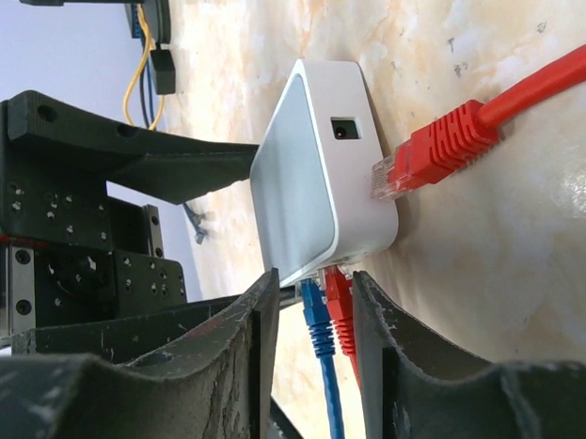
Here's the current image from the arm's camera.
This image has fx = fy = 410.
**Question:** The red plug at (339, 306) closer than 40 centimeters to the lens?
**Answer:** yes

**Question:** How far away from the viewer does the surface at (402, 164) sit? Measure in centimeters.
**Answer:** around 11.5 centimeters

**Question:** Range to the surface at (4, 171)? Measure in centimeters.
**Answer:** around 16.7 centimeters

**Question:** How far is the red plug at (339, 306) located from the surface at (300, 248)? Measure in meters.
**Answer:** around 0.027 meters

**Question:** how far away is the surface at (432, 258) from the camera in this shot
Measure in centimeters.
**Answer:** around 12.9 centimeters

